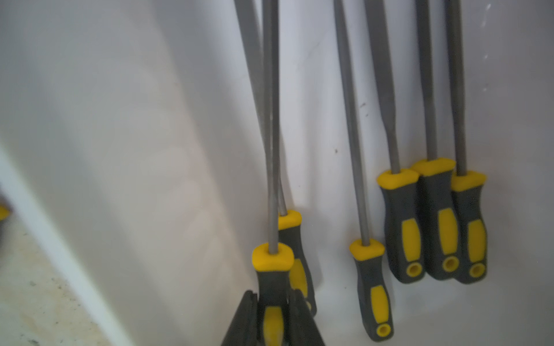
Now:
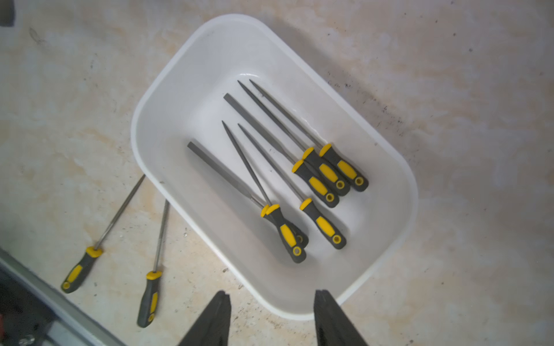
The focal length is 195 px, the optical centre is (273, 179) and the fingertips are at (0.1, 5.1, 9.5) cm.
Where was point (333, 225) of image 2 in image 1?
[389, 307]
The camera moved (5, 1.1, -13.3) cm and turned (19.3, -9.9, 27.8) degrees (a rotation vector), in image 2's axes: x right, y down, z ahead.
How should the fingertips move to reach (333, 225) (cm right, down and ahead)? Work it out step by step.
In image 1: (389, 307)
Lens distortion: small
Without the rotation = (389, 307) rotated by (-19.3, 9.9, -27.8) degrees = (586, 340)
Disparity in x = 586 − 333 = 253 px
Pixels from centre = 586 − 273 = 313 px
Depth = (focal length × move right − pixels from centre × move ahead) / disparity = (195 × 5 − 313 × (-13.3)) / 253 = (975 − (-4162.9)) / 253 = 5137.9 / 253 = 20.3 cm
Right of the camera ≈ 6.2 cm
Down from the camera ≈ 4.5 cm
Offset = (right, down, depth) − fingertips = (6.2, 4.5, 20.3) − (0.1, 5.1, 9.5) = (6.1, -0.6, 10.8) cm
Between the fingers? no
